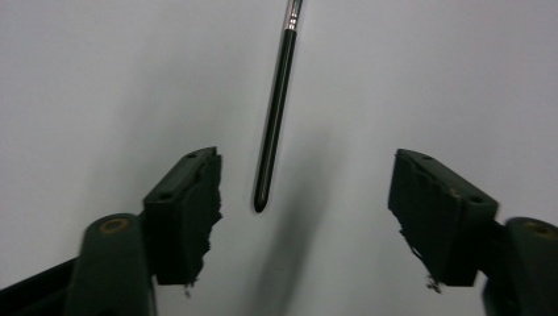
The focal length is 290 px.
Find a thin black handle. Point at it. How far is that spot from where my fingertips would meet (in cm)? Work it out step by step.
Where the fingertips would meet: at (303, 177), depth ≈ 11.4 cm
Thin black handle: at (290, 36), depth ≈ 16.7 cm
Ahead = object depth - fingertip depth = 16.7 - 11.4 = 5.3 cm
Right of the fingertips ≈ -0.3 cm
Down from the fingertips ≈ -7.9 cm
Total distance = sqrt(ahead^2 + right^2 + down^2) = sqrt(5.3^2 + (-0.3)^2 + (-7.9)^2) = 9.5 cm
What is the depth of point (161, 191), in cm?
7.2
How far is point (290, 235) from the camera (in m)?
0.16
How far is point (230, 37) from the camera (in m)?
0.17
